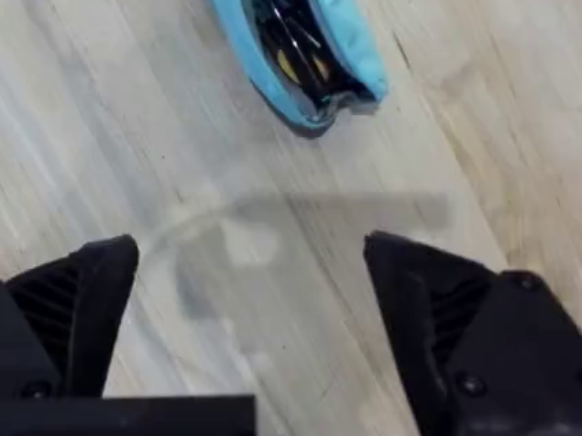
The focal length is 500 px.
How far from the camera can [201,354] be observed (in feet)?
1.373

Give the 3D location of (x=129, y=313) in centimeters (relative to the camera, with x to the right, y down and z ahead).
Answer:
(-13.5, 8.0, 41.2)

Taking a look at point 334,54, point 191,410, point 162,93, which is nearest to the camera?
point 191,410

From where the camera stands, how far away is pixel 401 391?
430 millimetres

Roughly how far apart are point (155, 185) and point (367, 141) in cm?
17.4

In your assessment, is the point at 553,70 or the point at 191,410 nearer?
the point at 191,410

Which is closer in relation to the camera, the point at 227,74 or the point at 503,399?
the point at 503,399

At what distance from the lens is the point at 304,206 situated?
1.345ft

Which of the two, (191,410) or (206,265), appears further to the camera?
(206,265)

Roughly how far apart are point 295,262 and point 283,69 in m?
0.153

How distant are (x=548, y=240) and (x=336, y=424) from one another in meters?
0.229

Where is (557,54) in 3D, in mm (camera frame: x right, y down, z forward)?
(206, -128, 407)

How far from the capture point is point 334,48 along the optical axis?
0.321 metres

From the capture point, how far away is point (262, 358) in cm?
42.1

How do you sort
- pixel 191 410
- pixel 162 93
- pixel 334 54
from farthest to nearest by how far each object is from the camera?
1. pixel 162 93
2. pixel 334 54
3. pixel 191 410

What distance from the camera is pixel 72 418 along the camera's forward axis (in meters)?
0.094

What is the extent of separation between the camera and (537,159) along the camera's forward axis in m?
0.415

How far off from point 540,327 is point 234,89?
0.321 metres

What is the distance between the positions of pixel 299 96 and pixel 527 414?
27.9 cm

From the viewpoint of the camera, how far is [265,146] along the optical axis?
1.325 ft

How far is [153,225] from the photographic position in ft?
1.331

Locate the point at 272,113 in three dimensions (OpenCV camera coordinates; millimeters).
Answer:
(-15, -84, 402)

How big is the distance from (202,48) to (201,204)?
0.125m
